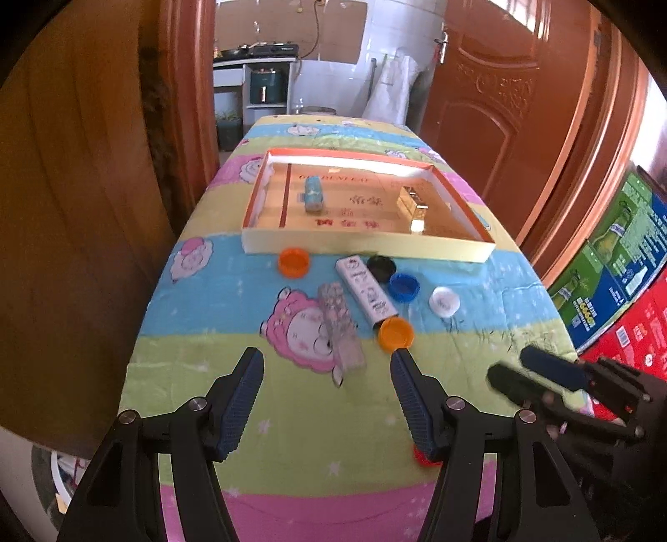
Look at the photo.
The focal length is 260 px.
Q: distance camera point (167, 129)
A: 23.7cm
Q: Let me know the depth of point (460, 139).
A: 82.1cm
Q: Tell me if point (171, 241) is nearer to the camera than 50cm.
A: yes
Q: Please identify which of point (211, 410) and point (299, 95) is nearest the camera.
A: point (211, 410)
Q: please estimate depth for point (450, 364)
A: 19.9cm
